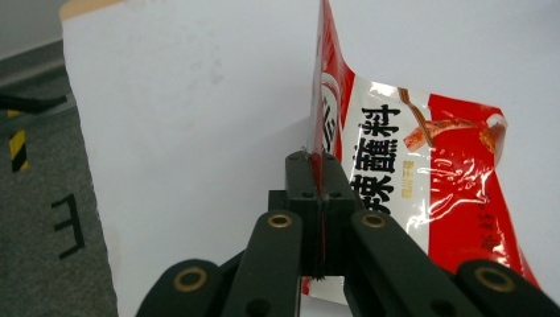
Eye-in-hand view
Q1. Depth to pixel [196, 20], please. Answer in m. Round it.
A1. It's 0.31m away.

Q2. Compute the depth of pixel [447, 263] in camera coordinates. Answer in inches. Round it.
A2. 6in.

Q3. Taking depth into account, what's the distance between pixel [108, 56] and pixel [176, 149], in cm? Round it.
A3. Looks like 15cm.

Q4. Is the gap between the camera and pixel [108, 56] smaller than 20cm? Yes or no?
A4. No.

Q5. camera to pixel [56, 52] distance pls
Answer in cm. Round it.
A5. Maybe 123cm.

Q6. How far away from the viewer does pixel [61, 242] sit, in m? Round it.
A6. The camera is 0.81m from pixel [61, 242].

